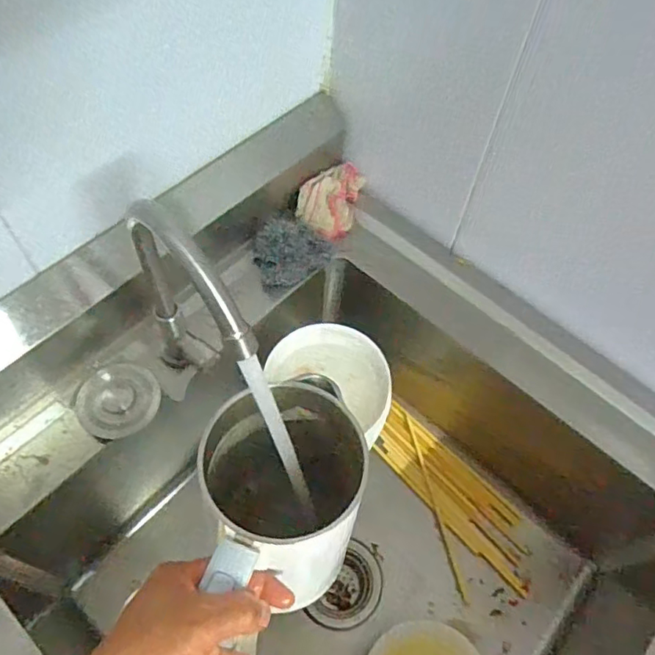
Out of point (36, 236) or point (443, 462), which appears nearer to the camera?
point (36, 236)

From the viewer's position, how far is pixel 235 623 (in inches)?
14.13

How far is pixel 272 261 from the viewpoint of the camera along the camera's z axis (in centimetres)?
66.9

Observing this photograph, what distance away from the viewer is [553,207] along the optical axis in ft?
2.178

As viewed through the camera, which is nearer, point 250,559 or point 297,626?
point 250,559

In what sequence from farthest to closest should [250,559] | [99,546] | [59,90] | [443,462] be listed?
[443,462] → [99,546] → [59,90] → [250,559]

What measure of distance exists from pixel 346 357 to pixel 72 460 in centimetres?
32.1

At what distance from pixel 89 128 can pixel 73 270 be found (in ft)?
0.447

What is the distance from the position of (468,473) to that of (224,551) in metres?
0.497

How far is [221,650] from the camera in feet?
1.416

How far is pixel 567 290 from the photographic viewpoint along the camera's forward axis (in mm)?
687

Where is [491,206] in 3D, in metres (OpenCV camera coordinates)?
(0.201, -0.148, 0.691)

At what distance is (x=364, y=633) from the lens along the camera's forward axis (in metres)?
0.719

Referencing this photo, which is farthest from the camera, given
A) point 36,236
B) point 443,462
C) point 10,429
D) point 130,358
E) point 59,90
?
point 443,462

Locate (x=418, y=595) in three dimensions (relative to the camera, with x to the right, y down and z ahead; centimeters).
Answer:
(11.8, 34.9, 73.5)

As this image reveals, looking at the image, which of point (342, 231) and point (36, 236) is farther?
point (342, 231)

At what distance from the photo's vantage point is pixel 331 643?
0.716 metres

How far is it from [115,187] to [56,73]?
4.77 inches

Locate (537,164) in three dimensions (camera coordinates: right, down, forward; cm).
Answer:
(24.6, -19.0, 65.9)

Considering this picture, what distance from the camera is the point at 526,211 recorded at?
2.230 ft

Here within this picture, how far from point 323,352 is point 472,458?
294 millimetres

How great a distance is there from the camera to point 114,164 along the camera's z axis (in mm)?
533

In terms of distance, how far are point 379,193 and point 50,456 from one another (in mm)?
489
